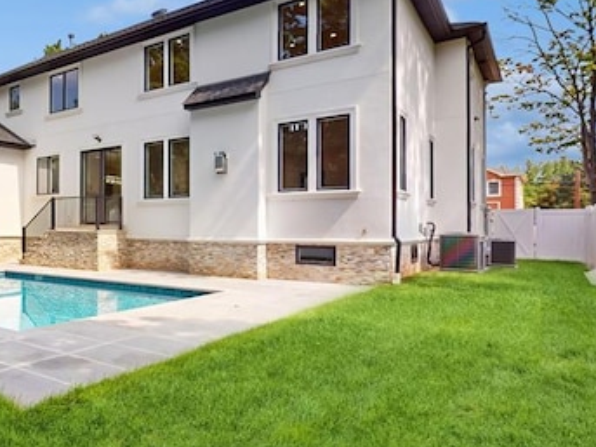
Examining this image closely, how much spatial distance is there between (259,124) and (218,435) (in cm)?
904

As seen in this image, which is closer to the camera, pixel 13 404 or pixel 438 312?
pixel 13 404

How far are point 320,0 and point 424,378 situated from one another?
9.11m

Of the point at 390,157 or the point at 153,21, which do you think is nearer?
the point at 390,157

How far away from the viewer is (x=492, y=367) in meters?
4.97

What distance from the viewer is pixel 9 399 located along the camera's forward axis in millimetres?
3404

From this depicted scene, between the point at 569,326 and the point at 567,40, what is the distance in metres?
19.5

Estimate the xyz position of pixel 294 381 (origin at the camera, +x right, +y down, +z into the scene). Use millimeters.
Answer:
(-57, 1314, 4293)

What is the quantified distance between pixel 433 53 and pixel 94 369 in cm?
1340

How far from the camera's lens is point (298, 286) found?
1049 centimetres

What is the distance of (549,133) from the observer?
83.0 ft

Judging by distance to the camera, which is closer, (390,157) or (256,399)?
(256,399)

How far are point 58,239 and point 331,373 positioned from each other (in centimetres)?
1172

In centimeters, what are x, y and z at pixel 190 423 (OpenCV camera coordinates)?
(-72, 133, 329)

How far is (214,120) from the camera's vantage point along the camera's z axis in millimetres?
11851

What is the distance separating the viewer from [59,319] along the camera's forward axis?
7.95 m

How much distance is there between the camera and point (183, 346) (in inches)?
207

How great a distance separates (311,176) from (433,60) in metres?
6.08

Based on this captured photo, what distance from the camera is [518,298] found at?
8994 mm

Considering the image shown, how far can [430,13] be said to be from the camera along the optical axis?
1306 cm

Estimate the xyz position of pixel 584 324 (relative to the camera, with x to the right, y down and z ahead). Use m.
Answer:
(3.40, 1.24, 7.08)

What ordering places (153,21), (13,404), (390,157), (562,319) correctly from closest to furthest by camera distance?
(13,404)
(562,319)
(390,157)
(153,21)

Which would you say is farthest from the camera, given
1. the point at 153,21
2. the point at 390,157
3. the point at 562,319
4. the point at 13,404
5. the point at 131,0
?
the point at 131,0
